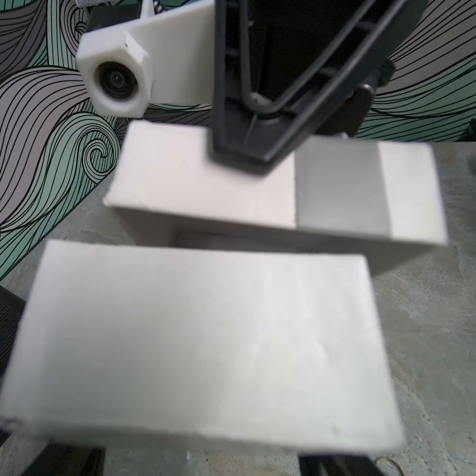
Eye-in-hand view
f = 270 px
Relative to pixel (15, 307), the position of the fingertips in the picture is lower.
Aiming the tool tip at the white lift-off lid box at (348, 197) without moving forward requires 0.036 m to the right and 0.068 m up.
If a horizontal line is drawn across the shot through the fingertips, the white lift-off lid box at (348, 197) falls above it.
